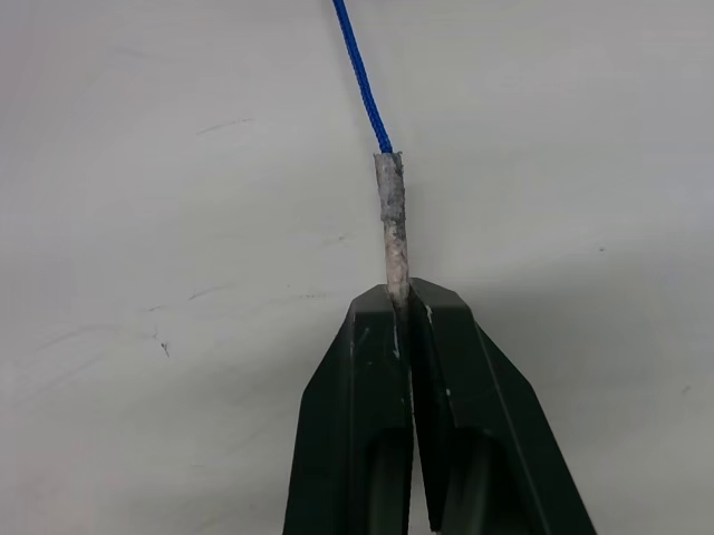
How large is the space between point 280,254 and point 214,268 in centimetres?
1.6

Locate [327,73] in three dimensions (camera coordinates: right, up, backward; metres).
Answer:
(-0.007, 0.049, -0.110)

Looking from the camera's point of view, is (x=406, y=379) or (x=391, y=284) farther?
(x=391, y=284)

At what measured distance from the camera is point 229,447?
0.096 metres

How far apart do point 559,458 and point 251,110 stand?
0.099 meters

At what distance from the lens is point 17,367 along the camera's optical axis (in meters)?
0.098

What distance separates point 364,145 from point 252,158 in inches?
1.09

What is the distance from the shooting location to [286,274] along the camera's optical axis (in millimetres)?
102

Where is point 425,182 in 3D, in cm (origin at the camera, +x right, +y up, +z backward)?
(1.6, 2.0, -10.5)

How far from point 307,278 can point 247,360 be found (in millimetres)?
23

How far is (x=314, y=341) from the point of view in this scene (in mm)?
100

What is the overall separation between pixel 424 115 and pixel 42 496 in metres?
0.123

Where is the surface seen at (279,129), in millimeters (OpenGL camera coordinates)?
(-19, 33, -108)

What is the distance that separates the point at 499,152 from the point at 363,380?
71 millimetres

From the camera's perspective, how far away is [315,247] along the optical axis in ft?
0.337

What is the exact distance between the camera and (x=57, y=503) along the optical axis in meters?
0.094

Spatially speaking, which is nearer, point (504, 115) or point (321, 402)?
point (321, 402)

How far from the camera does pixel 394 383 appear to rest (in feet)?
0.211

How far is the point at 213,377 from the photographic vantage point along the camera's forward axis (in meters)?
0.099

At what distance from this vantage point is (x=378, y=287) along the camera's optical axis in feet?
0.308
